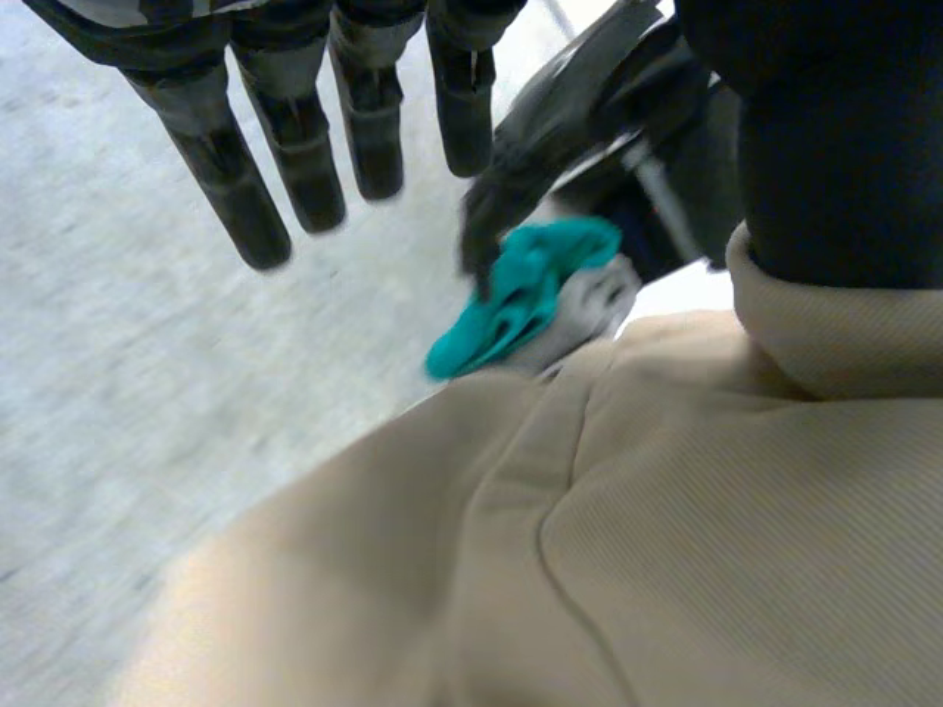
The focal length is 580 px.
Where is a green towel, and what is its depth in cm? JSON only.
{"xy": [541, 257], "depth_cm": 54.7}
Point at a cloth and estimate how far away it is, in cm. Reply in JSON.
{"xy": [597, 298], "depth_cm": 59.4}
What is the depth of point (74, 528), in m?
0.569
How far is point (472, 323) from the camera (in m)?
0.583
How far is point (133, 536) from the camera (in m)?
0.603
